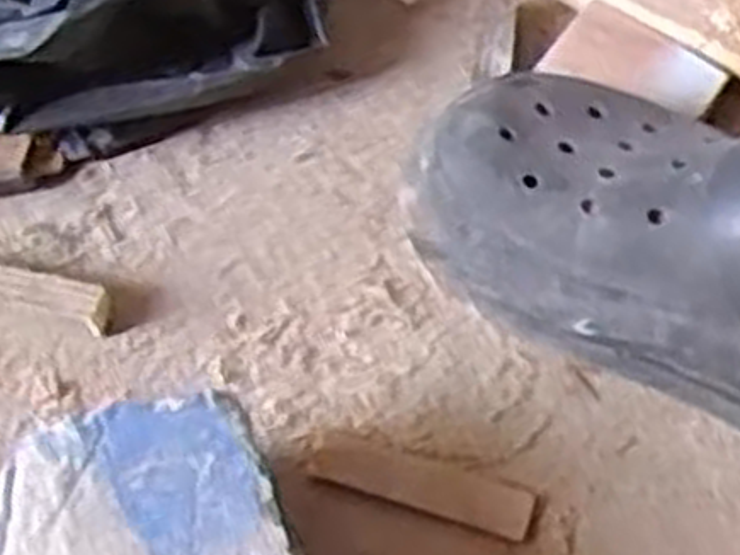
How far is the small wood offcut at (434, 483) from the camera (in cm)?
54.5
